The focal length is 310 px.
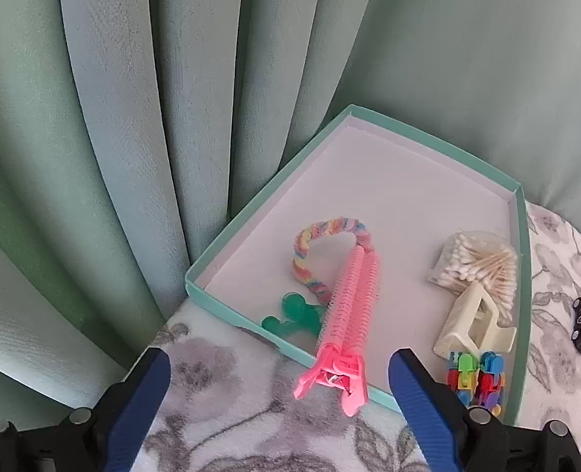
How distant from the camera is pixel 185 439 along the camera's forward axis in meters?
0.143

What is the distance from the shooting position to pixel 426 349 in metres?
0.191

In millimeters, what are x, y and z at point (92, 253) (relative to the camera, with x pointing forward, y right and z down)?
(166, -123, 8)

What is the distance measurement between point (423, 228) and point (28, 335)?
297 millimetres

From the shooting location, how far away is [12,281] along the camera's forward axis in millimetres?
98

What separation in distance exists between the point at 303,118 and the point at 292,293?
16.0 cm

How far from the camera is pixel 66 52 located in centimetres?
9.2

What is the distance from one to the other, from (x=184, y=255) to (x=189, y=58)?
132mm

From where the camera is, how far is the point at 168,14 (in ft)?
0.350

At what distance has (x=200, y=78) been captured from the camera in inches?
5.40

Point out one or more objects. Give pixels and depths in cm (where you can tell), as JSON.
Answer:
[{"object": "rainbow hair tie", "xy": [320, 245]}, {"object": "tray", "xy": [521, 275], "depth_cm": 22.1}]

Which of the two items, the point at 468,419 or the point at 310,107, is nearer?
the point at 468,419

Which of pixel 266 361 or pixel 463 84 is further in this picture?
pixel 463 84

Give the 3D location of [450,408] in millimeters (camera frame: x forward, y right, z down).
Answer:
(67, 45, 45)

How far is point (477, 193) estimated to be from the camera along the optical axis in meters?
0.314

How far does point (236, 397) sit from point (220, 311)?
0.053m

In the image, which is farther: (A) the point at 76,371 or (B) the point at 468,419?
(A) the point at 76,371

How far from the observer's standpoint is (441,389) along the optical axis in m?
0.076
